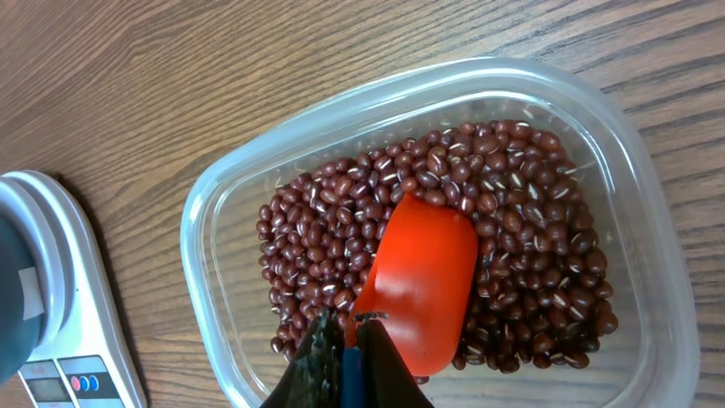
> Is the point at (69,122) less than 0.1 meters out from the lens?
No
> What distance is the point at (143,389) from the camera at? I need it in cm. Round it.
Approx. 30 centimeters
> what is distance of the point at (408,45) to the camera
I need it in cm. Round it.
Approx. 17 centimeters
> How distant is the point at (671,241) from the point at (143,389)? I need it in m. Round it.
Approx. 0.36 meters
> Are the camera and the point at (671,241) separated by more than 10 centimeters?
Yes
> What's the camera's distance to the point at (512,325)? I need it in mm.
Approx. 132 millimeters
